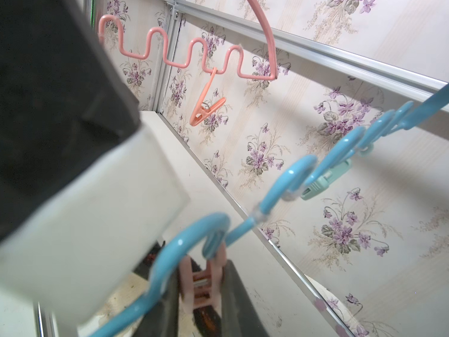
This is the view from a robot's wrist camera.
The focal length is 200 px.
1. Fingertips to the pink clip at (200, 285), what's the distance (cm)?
The gap is 0.9 centimeters.
